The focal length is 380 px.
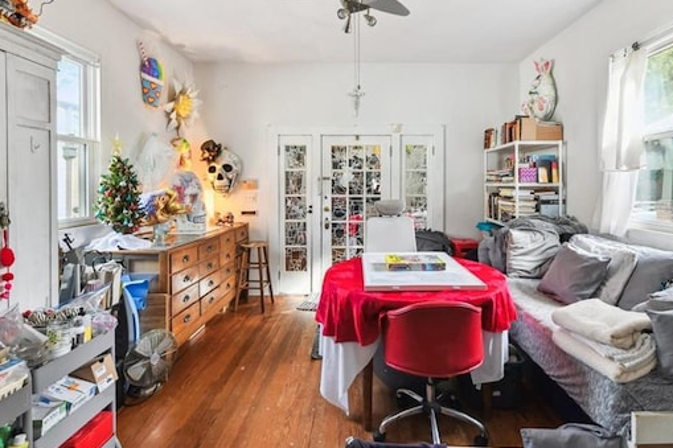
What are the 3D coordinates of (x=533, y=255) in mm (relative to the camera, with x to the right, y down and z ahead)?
(1591, 251, 3044)

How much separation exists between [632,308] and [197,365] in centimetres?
286

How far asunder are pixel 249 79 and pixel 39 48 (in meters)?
3.09

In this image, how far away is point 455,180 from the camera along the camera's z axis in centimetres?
452

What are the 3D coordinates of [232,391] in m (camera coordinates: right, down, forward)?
(-0.67, 1.08, 2.59)

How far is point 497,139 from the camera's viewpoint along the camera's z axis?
4094mm

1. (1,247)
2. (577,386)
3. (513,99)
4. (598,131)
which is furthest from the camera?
(513,99)

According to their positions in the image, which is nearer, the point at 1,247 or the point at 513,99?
the point at 1,247

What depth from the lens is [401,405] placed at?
240 centimetres

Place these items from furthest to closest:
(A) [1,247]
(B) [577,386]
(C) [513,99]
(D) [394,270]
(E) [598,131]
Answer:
(C) [513,99]
(E) [598,131]
(D) [394,270]
(B) [577,386]
(A) [1,247]

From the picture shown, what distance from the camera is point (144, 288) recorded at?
2.73m

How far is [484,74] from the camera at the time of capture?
4.39m

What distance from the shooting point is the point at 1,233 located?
4.87 feet

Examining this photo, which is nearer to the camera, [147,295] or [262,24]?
[147,295]

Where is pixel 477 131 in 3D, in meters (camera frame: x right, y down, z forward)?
(1.70, -1.11, 4.46)

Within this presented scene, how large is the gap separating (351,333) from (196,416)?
1077 millimetres

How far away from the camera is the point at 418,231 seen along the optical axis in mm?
4281

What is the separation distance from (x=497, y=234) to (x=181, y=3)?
10.6 feet

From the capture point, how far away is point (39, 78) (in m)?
1.63

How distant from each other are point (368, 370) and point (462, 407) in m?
0.71

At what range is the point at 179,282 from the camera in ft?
9.66

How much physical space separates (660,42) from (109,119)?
13.2ft

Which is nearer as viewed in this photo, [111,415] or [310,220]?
[111,415]
